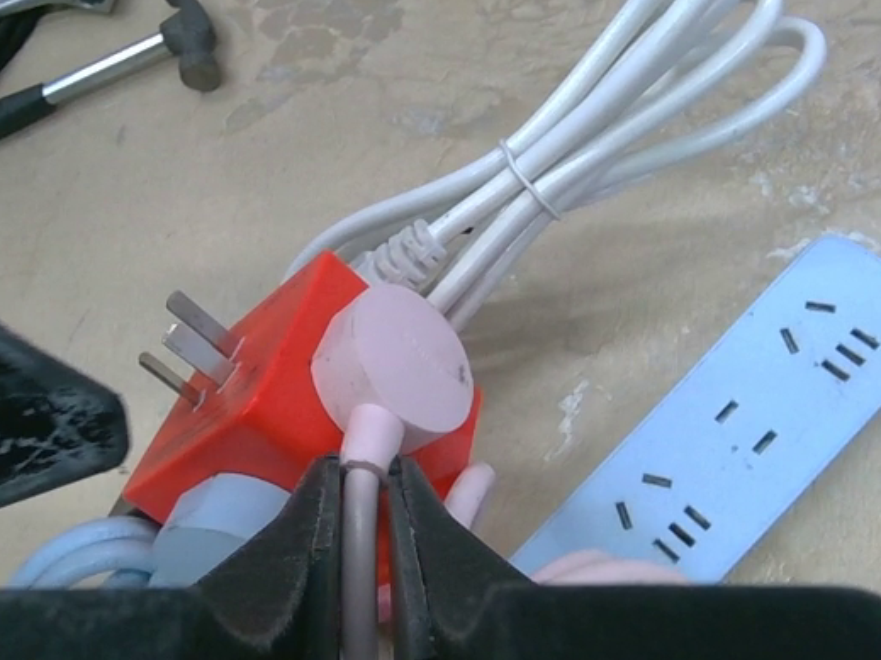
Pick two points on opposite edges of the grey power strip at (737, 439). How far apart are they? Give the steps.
Physical size ≈ 4.2 cm
Endpoints: (679, 384), (797, 496)
Size in the image = sqrt((797 - 679)^2 + (496 - 384)^2) = 163 px
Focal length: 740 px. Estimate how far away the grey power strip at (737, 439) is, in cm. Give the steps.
Depth = focal length * physical size / size in the image = 740 * 4.2 / 163 = 19.1 cm
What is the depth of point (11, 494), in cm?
11.0
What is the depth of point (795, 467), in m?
0.199
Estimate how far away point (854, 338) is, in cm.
20.5
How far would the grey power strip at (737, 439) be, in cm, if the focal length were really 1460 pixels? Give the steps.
Depth = focal length * physical size / size in the image = 1460 * 4.2 / 163 = 37.6 cm
